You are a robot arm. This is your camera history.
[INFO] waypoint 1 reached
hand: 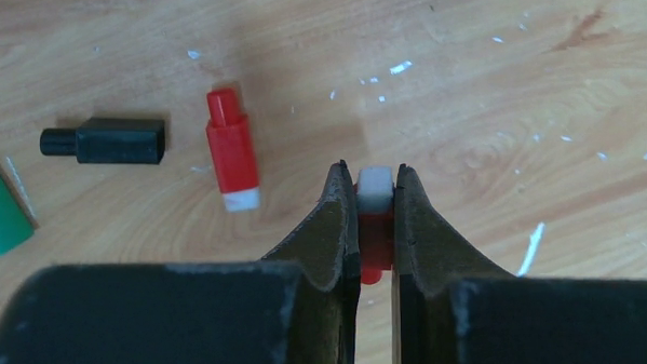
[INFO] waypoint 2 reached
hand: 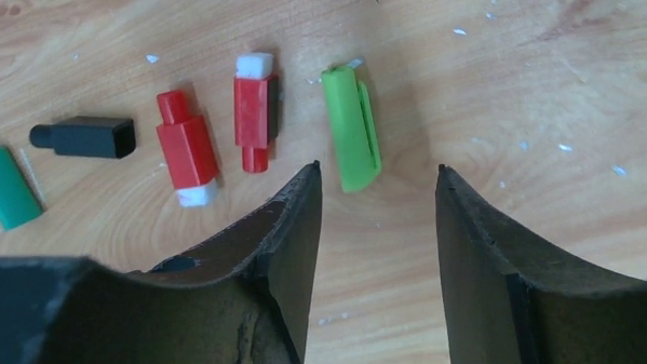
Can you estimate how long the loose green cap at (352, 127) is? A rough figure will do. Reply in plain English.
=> Roughly 0.04 meters.
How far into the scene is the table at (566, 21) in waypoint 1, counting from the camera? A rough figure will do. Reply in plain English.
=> It's 0.18 meters away.
